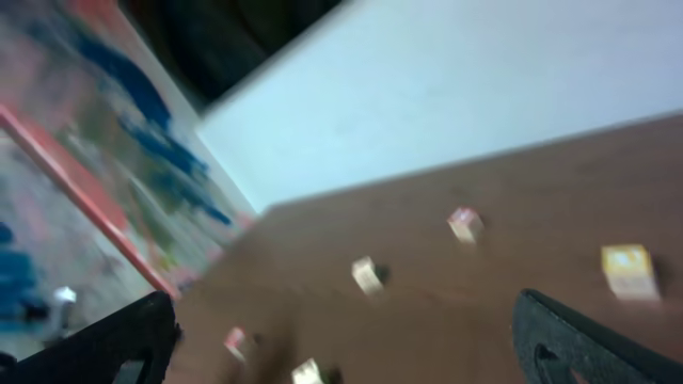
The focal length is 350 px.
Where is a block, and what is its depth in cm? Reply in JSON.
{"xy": [626, 260], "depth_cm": 29.5}
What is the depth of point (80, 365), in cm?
6.5
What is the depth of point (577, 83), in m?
0.52
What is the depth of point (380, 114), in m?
0.78
